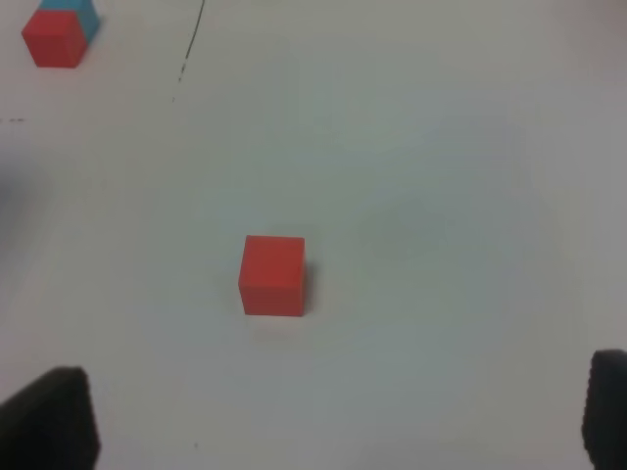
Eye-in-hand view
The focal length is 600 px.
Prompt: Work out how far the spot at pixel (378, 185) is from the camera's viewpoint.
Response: 48.9 centimeters

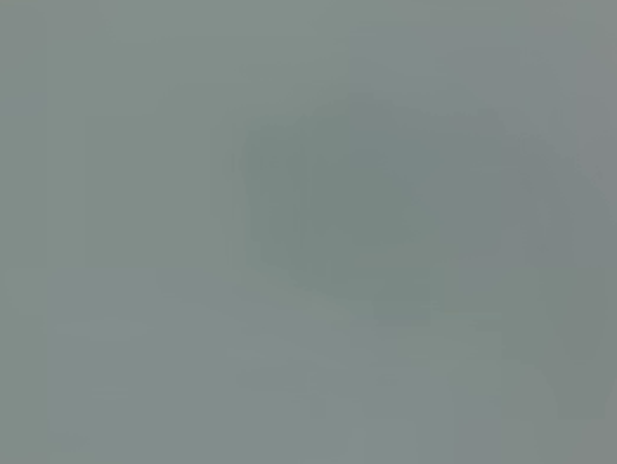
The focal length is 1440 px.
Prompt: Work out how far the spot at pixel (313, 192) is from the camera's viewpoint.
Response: 46.6 centimeters

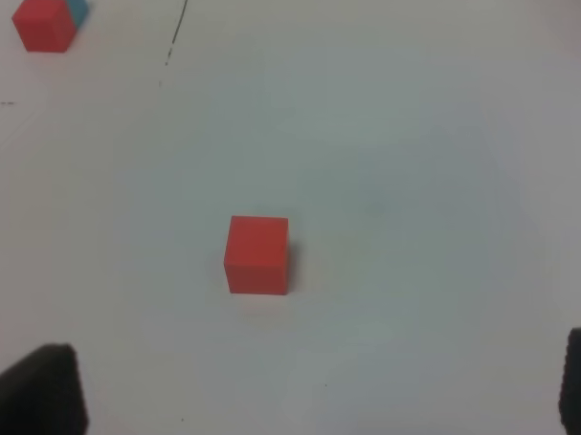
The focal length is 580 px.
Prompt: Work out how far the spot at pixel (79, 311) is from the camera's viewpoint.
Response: 40.4 centimeters

